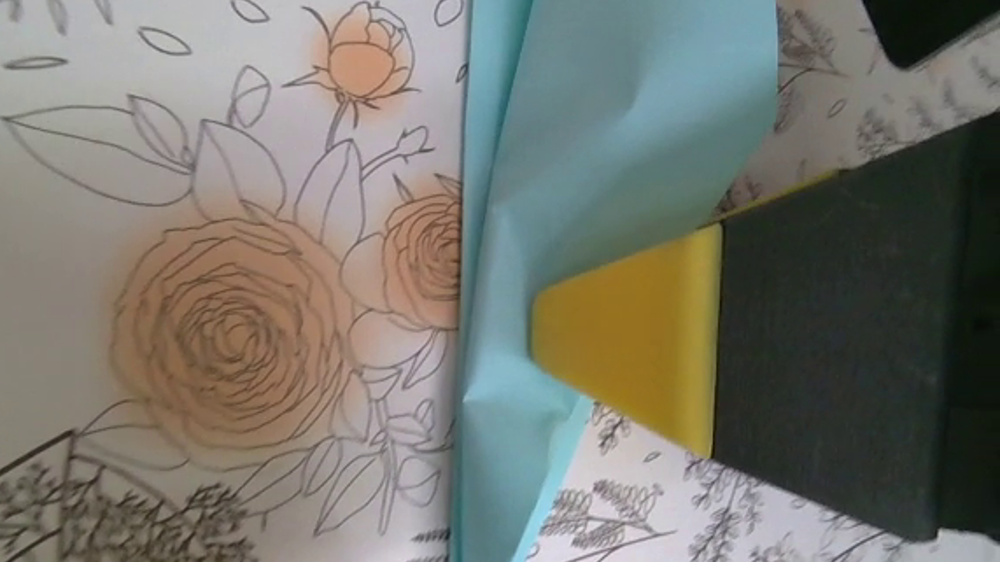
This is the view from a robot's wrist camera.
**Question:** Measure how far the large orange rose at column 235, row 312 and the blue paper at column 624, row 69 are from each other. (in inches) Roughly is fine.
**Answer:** 3 in

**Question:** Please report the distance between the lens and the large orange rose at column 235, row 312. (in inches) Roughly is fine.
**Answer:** 4 in

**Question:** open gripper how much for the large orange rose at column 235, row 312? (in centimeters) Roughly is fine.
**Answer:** 4 cm

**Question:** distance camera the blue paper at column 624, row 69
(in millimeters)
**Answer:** 117 mm

